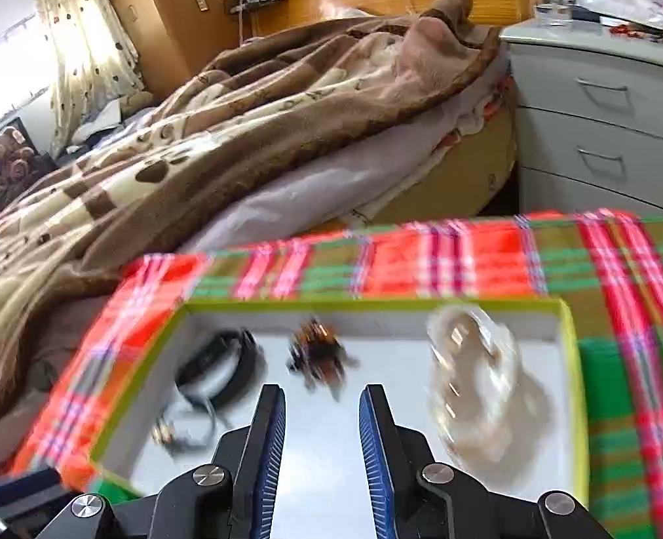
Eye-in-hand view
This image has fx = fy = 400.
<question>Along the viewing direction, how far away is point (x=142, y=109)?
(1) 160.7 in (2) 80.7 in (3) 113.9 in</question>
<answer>2</answer>
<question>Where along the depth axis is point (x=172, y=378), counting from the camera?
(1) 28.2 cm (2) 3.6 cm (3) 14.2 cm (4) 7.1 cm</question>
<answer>1</answer>
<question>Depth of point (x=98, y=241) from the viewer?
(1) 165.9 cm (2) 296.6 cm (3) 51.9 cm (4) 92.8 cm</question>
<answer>3</answer>
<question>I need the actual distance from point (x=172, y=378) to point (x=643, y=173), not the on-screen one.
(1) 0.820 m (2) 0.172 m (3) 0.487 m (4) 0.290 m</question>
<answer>1</answer>
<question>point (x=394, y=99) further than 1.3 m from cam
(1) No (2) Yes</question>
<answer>1</answer>
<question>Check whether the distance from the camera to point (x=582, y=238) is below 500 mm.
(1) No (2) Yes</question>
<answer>2</answer>
